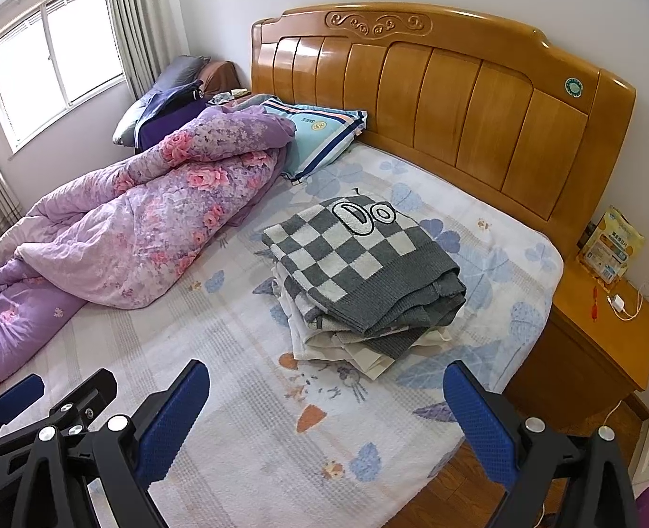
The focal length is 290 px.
Query: distance from camera to the point at 524,290? Round it. Tell me briefly.
Result: It's 0.62 meters away.
Query: Is it more than 0.85 meters from the camera to the point at 247,389?
Result: no
Query: depth of the point at 124,340
Round it. Tell me briefly.
Result: 0.61 meters.
Query: Am I right that the point at 255,177 is closer to the camera than the point at 146,228, or not?
Result: no
Query: So how far away from us is the point at 494,305 in this picture? Round it. Tell me briefly.
Result: Its depth is about 0.61 meters.
Query: The point at 496,274: more than 1 meter from the lens or not?
Result: no
